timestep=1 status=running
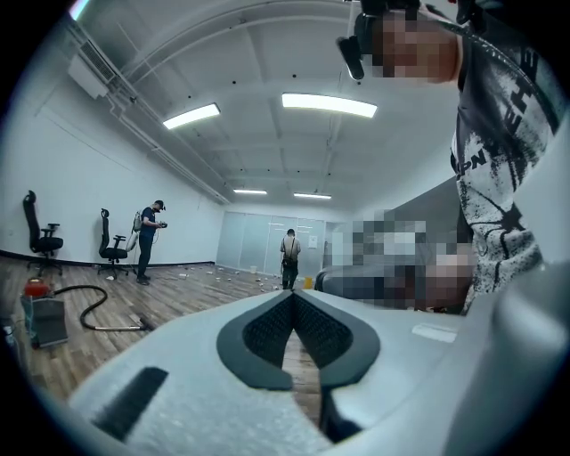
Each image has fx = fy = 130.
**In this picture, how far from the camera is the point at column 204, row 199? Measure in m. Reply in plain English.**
4.41 m, roughly.

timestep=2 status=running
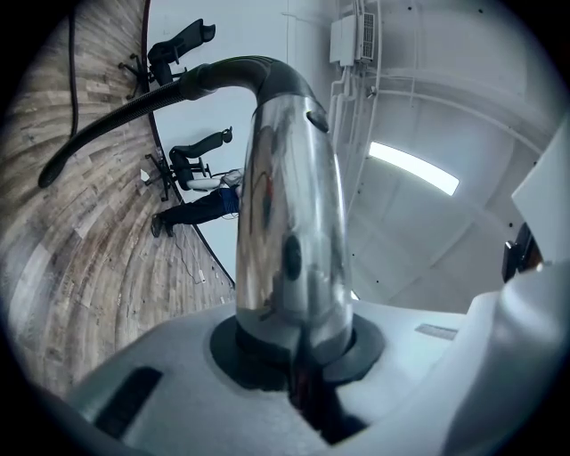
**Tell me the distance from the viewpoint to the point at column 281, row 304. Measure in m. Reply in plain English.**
Maybe 0.06 m.

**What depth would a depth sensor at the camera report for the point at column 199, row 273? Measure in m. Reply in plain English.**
I'd say 1.97 m.

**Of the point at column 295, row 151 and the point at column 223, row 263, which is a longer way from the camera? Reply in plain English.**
My answer is the point at column 223, row 263.

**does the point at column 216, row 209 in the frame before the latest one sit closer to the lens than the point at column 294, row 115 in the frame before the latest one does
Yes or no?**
no

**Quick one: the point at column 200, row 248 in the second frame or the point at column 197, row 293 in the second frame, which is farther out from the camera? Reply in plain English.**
The point at column 200, row 248 in the second frame lies farther out.

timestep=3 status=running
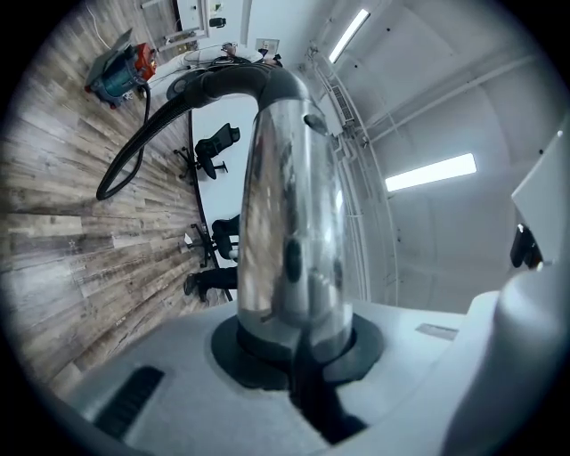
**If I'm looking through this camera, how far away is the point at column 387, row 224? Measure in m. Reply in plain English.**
The depth is 2.44 m.

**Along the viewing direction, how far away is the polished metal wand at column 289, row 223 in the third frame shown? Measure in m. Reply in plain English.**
Somewhere near 0.06 m.

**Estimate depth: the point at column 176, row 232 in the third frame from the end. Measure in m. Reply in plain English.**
Looks like 3.31 m.

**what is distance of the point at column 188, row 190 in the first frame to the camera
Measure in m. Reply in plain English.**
That's 3.64 m.

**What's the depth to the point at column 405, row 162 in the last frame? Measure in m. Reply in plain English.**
The point at column 405, row 162 in the last frame sits about 1.74 m away.

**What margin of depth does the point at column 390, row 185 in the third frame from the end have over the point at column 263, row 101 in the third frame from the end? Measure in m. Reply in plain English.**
The point at column 390, row 185 in the third frame from the end sits 0.57 m further back.

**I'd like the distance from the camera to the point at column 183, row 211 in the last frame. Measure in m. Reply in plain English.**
Roughly 1.57 m.

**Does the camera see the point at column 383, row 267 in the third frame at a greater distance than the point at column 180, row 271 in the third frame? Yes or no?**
yes

